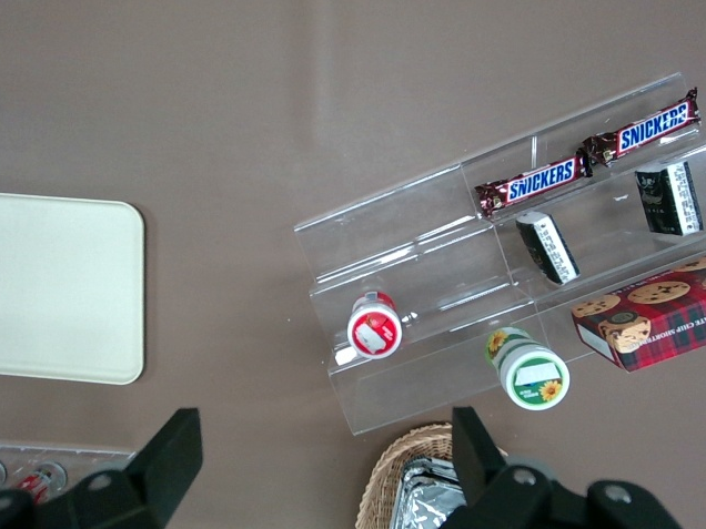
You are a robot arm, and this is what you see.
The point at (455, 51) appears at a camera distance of 54 cm.
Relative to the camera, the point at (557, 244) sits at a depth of 43 cm.
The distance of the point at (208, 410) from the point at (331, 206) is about 34 cm.
